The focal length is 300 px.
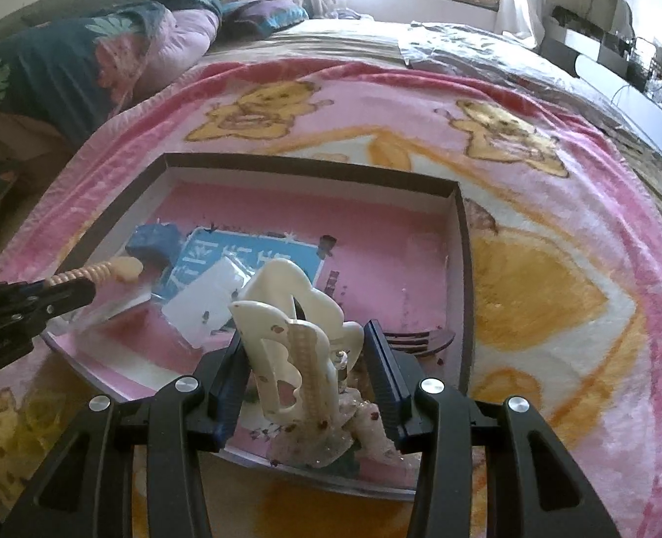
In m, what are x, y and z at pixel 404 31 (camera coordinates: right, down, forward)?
(0.324, -0.957, 0.925)

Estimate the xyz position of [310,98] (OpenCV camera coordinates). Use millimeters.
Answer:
(-29, -269, 423)

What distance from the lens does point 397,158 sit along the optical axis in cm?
31.1

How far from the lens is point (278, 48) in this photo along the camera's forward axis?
0.740 meters

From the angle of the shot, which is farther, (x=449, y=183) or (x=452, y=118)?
(x=452, y=118)

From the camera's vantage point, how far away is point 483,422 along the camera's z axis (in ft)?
0.221

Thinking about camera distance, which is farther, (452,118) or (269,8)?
(269,8)

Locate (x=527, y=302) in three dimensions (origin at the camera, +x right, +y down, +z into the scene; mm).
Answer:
(153, 28, 198)

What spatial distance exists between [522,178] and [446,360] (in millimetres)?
268

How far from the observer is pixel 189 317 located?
0.597ft

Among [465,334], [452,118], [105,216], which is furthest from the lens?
[452,118]

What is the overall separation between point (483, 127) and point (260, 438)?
0.456 metres

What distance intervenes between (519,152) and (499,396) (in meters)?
0.325

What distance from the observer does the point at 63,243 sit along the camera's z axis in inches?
10.10

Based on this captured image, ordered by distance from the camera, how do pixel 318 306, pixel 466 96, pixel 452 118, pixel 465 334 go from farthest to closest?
pixel 466 96 > pixel 452 118 > pixel 465 334 > pixel 318 306

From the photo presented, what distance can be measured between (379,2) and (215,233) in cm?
265.7

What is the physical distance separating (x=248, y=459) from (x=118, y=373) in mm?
125

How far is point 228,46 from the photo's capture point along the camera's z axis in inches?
32.24

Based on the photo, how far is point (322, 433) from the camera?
113 mm

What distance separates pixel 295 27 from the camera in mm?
997

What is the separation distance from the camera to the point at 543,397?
0.501ft

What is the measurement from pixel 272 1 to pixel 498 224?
4.548ft

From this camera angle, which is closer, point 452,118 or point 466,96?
point 452,118
